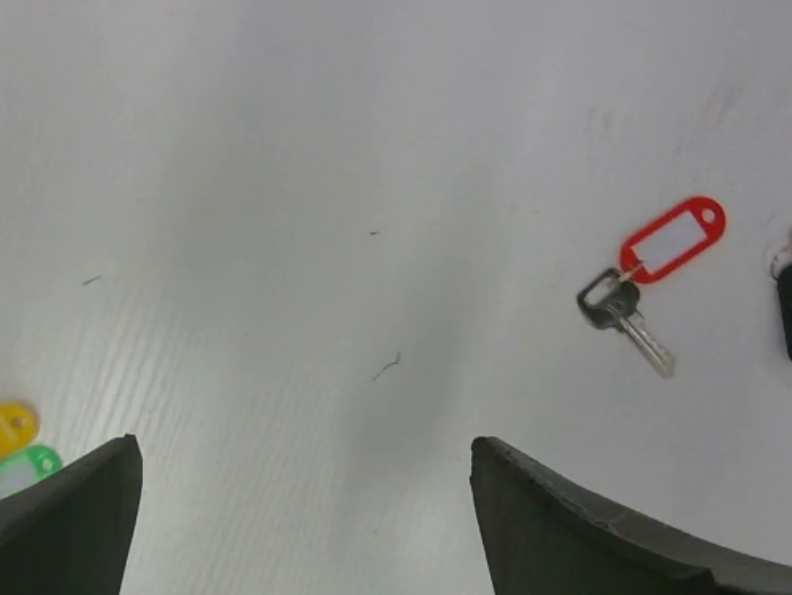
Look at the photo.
Is a right pan the correct fix for the red tag at (x=688, y=228) being off-centre?
Yes
Rotate the picture 90 degrees clockwise: which edge, bottom or top, is the red tag at (x=688, y=228) now closer to?
Bottom
